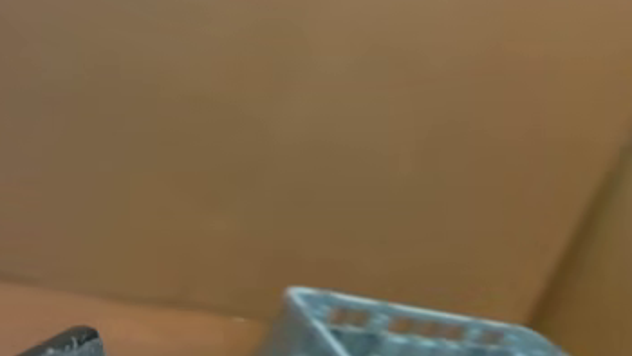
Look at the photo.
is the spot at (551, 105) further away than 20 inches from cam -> Yes.
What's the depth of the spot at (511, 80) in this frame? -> 32.6 inches.
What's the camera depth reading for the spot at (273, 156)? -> 27.8 inches.
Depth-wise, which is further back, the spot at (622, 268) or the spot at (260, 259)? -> The spot at (622, 268).
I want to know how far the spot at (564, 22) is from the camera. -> 32.5 inches.
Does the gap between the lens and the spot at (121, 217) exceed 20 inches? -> Yes.
